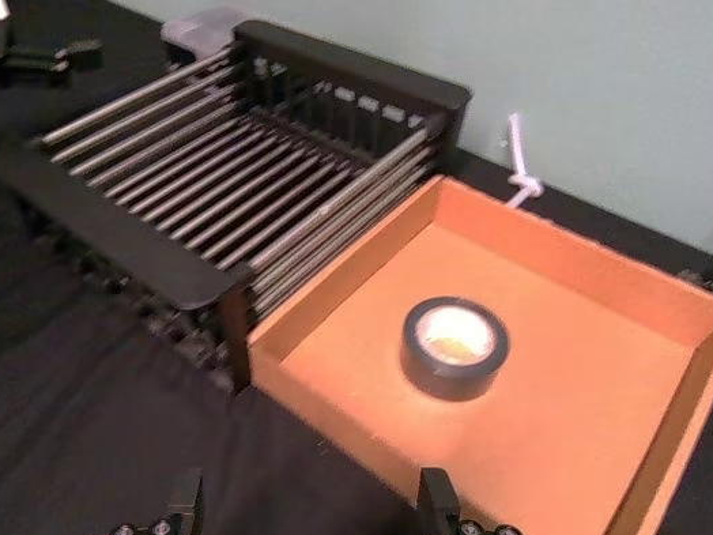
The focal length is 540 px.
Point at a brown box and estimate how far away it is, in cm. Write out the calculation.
Position in the image: (572, 452)
Opposite edges: (358, 242), (676, 485)
Size in the image = √((676 − 358)² + (485 − 242)²) = 400 px
Physical size ≈ 20.3 cm
Depth = focal length × physical size / size in the image = 540 × 20.3 / 400 = 27.4 cm
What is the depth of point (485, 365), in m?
0.29
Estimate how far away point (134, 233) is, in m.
0.28
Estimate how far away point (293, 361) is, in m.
0.33
